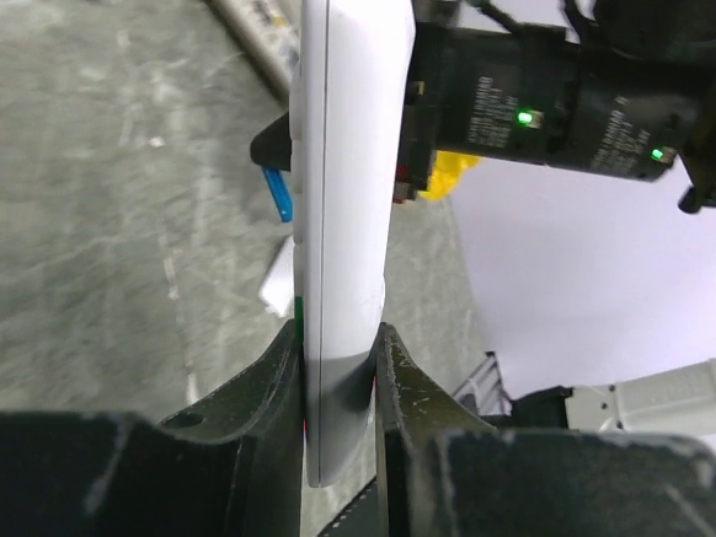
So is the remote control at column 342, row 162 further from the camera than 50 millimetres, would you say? yes
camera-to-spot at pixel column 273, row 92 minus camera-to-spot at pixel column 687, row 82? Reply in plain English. The distance from the camera to the spot at pixel column 273, row 92 minus the distance to the spot at pixel column 687, row 82 comes out to 186 millimetres.
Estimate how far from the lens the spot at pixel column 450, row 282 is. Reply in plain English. Measured from the camera, the spot at pixel column 450, row 282 is 695 millimetres away.
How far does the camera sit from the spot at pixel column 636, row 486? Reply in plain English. From the viewpoint of this photo, the spot at pixel column 636, row 486 is 30 millimetres away.
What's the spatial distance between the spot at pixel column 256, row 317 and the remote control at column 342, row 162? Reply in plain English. Measured in 3D, the distance from the spot at pixel column 256, row 317 to the remote control at column 342, row 162 is 239 millimetres.
